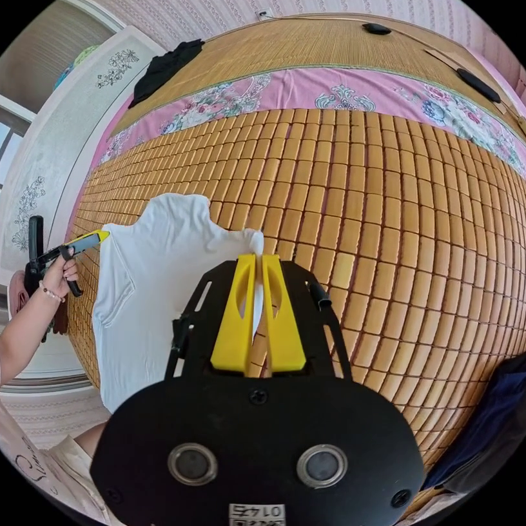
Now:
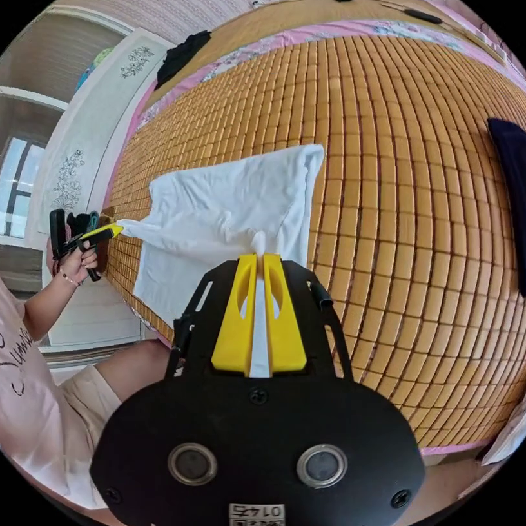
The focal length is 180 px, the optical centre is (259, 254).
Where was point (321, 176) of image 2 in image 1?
hidden
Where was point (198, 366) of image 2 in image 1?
on the gripper
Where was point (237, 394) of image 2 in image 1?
on the gripper
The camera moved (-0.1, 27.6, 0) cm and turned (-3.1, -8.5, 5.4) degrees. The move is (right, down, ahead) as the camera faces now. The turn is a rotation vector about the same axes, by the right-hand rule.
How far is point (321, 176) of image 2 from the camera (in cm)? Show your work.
Same point in image 1: hidden, so can't triangulate
Estimated depth ~ 22.5 cm
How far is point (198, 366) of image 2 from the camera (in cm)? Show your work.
Same point in image 1: it moves with the camera, so can't triangulate
Estimated depth ~ 5.5 cm
